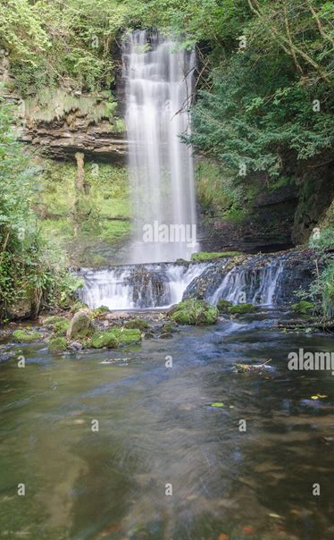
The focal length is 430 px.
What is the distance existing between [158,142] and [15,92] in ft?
22.7

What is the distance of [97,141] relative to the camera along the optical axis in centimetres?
2040

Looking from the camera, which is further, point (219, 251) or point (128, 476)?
point (219, 251)

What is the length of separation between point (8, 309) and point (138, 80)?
15886 millimetres

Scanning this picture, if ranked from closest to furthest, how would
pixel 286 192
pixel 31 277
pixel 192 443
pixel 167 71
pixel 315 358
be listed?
1. pixel 192 443
2. pixel 315 358
3. pixel 31 277
4. pixel 286 192
5. pixel 167 71

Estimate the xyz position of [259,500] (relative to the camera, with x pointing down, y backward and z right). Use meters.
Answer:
(1.46, -2.76, 0.59)

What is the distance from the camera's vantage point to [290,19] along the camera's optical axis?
10.2 m

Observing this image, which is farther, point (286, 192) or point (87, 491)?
point (286, 192)

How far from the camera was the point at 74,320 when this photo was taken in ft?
26.7

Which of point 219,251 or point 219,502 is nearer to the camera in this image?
point 219,502

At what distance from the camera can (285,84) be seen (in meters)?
11.8

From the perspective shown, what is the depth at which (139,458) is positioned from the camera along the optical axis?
3471mm

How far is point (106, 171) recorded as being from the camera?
21.7 m

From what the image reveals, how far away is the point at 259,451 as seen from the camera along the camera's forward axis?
343 centimetres

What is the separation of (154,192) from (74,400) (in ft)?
57.5

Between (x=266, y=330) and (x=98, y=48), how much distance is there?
18.4m

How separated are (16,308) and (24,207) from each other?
2306mm

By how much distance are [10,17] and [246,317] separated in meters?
15.1

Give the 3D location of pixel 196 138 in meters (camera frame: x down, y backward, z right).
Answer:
(-4.06, -13.06, 0.89)

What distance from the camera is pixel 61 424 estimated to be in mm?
4207

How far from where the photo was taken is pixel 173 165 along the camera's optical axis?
21.3 meters

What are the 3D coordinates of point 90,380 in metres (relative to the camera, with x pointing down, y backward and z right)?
(1.44, -5.65, -1.00)

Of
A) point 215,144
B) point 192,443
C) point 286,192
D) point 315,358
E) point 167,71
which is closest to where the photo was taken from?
point 192,443
